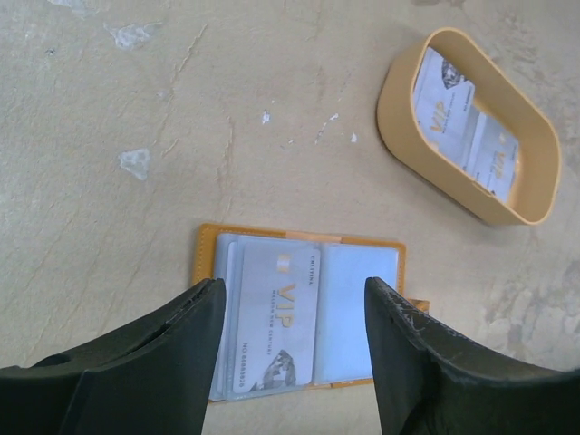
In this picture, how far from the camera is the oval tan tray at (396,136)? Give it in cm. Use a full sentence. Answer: The oval tan tray at (396,136) has a depth from the camera of 27.8 cm.
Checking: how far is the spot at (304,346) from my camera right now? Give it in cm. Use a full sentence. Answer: The estimated depth of the spot at (304,346) from the camera is 24.5 cm.
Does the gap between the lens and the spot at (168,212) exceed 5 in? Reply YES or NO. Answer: YES.
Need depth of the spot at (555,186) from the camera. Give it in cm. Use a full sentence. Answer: The spot at (555,186) is at a depth of 33.6 cm.
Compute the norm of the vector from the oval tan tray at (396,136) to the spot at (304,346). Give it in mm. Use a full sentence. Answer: The segment joining the oval tan tray at (396,136) and the spot at (304,346) has a length of 159 mm.
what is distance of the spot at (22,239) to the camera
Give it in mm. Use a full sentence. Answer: The spot at (22,239) lies at roughly 193 mm from the camera.
